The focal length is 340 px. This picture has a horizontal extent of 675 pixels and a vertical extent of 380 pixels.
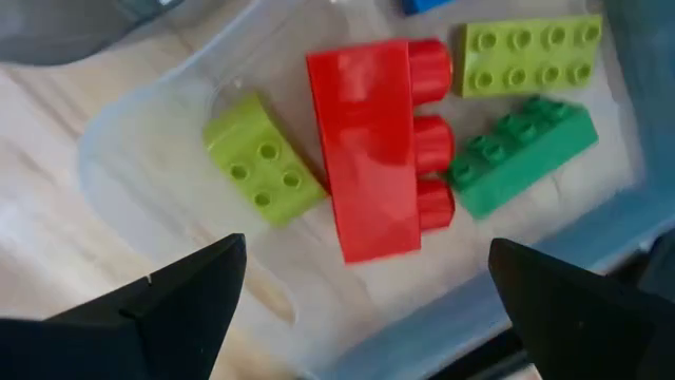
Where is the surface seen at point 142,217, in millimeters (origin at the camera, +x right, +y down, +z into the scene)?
(-104, 14, 182)

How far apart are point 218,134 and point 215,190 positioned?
4.2cm

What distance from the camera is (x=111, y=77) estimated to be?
0.154m

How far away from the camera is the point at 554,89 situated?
16.4cm

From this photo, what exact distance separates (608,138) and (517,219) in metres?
0.064

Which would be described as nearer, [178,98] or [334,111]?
[334,111]

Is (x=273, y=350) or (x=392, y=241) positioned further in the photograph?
(x=273, y=350)

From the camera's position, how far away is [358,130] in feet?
0.445

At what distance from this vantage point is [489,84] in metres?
0.155

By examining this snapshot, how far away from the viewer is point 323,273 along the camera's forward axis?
20.9cm

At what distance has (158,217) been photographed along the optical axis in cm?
18.3

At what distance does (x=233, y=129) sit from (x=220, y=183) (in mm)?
43

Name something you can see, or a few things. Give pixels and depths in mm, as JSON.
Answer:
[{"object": "dark green brick", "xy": [523, 153], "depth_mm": 151}, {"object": "red brick", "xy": [368, 158], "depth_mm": 141}]

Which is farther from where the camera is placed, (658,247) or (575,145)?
(658,247)

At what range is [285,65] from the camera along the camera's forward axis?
6.29 inches

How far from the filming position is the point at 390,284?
0.707 ft

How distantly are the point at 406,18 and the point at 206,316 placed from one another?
5.81 inches

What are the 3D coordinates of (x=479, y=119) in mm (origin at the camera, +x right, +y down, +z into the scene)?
(73, -37, 174)
